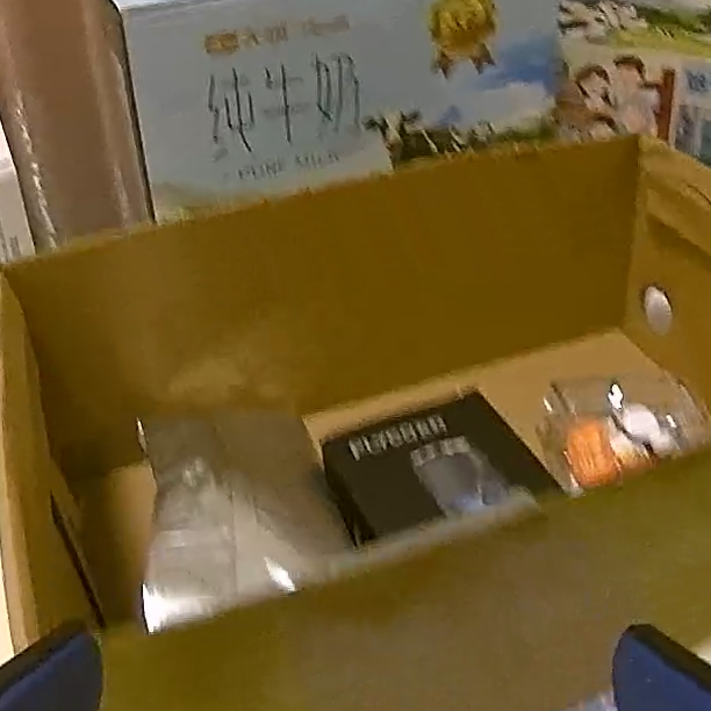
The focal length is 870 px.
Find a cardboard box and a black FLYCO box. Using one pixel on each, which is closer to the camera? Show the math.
Cardboard box: pixel (519, 272), depth ≈ 44.9 cm
Black FLYCO box: pixel (403, 471), depth ≈ 35.5 cm
Comparison: 35.5 < 44.9
Answer: black FLYCO box
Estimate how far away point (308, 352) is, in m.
0.43
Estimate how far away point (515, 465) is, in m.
0.35
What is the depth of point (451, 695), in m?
0.27
